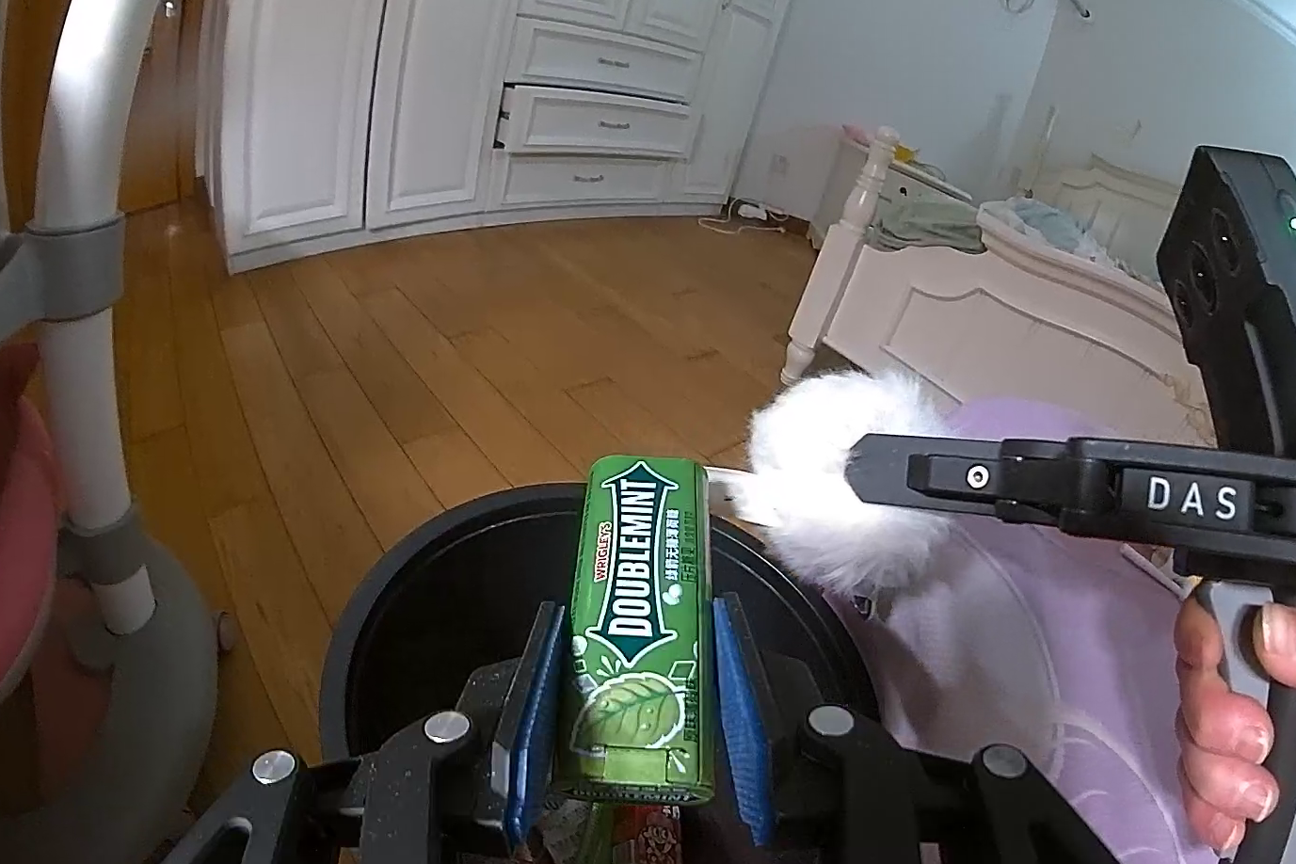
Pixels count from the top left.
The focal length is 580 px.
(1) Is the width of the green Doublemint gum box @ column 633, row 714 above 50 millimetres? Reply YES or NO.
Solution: NO
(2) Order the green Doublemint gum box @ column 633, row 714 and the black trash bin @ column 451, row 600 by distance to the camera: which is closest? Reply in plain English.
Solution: Looking at the green Doublemint gum box @ column 633, row 714 and the black trash bin @ column 451, row 600, the camera sits closer to the green Doublemint gum box.
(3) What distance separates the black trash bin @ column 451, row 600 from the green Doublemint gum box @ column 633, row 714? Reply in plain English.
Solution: As the crow flies, the black trash bin @ column 451, row 600 to the green Doublemint gum box @ column 633, row 714 is 26.1 centimetres.
